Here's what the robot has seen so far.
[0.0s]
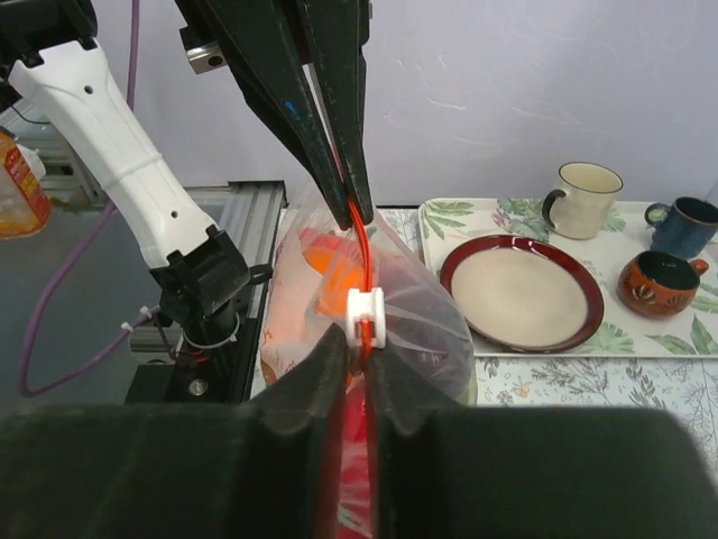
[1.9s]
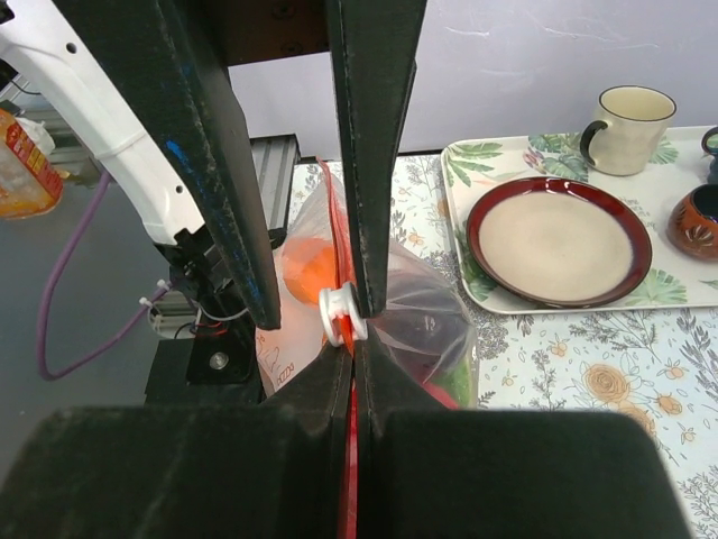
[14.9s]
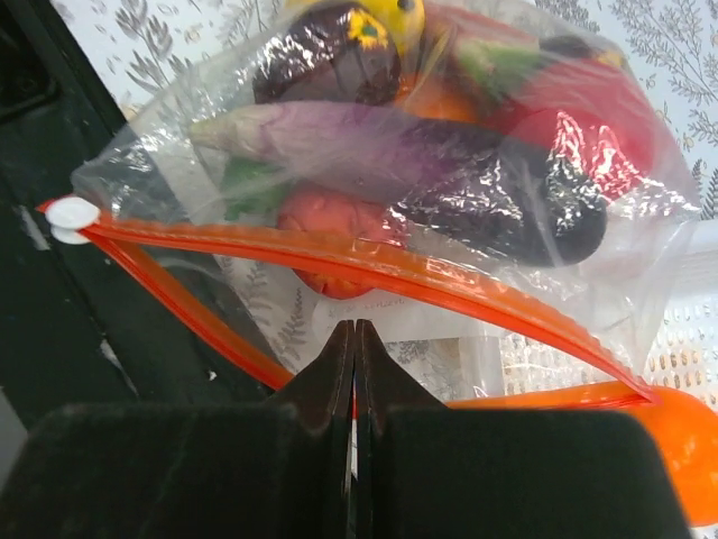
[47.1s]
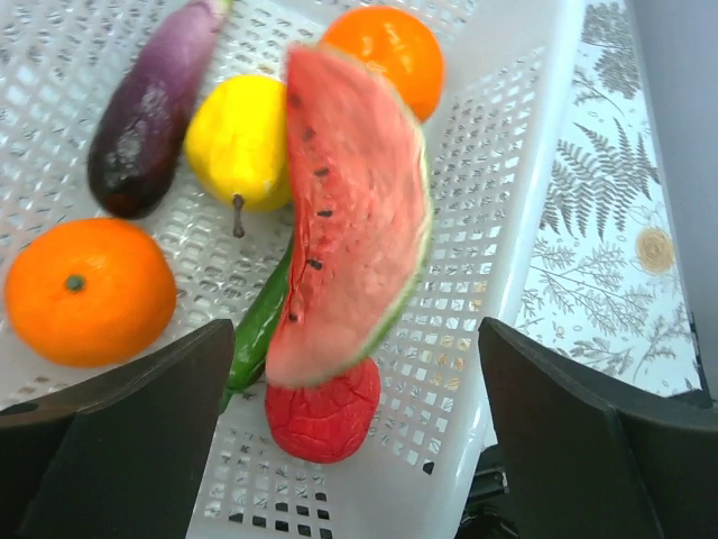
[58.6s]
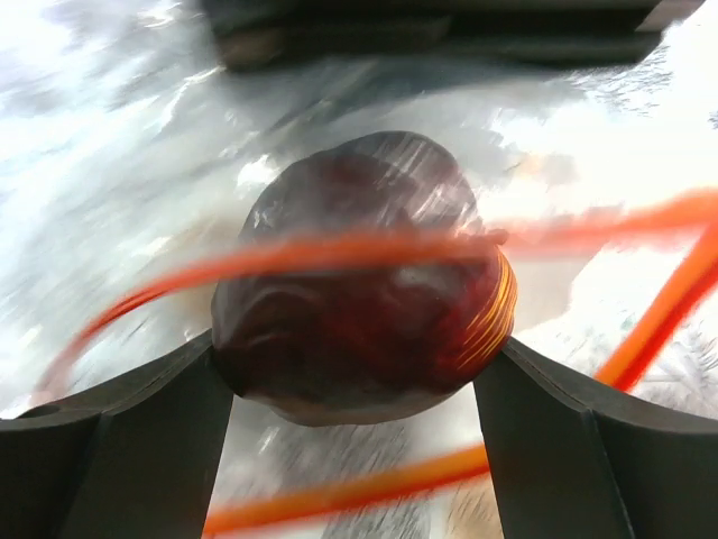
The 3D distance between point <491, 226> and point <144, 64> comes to 150 mm.
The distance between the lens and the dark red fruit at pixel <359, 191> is 106 mm.
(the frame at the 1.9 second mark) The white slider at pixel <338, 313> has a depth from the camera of 114 mm.
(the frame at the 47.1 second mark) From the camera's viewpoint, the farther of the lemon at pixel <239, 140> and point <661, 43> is point <661, 43>.
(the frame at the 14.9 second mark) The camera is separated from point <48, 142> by 257 mm.
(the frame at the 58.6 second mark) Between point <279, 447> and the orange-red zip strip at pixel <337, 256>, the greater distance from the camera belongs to point <279, 447>.
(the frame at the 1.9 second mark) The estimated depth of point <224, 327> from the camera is 492 mm.
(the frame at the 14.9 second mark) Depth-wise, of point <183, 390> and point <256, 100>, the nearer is point <256, 100>.
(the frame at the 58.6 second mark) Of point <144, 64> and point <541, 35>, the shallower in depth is point <541, 35>.
